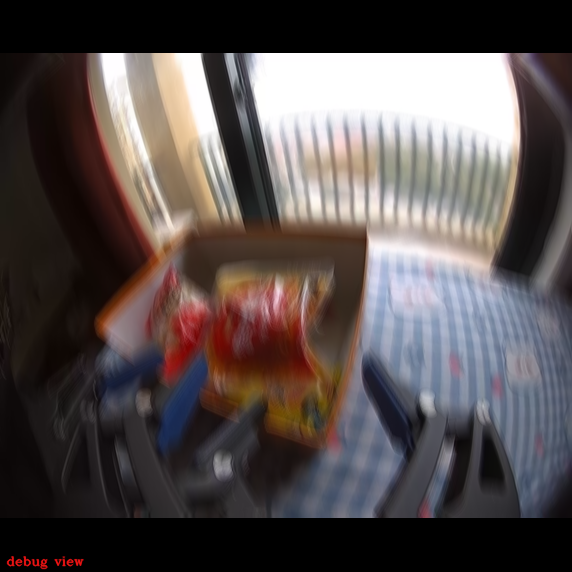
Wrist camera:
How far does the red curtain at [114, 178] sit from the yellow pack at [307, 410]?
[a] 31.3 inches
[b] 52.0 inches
[a]
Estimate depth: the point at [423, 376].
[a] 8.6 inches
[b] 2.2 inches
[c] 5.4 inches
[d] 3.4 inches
[a]
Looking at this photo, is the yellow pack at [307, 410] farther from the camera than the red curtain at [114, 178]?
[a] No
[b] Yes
[a]
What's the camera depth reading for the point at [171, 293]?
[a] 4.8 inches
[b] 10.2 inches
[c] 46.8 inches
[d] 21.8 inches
[b]
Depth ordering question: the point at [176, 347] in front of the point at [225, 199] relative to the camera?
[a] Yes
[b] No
[a]
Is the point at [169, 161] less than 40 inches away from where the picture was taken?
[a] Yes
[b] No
[b]
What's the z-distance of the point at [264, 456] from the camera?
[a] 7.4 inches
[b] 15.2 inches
[a]
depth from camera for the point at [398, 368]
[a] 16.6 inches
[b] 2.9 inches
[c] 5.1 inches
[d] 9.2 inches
[d]
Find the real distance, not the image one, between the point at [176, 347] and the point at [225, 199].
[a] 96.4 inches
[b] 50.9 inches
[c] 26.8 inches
[a]
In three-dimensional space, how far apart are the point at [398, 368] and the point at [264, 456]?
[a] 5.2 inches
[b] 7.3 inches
[b]
